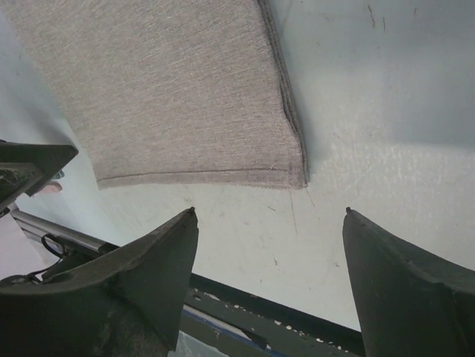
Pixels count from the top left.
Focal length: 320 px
What's the distance between the gripper's fingertips and the cloth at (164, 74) (centimeters)? Answer in a sentence.
The distance from the fingertips to the cloth is 14.0 cm.

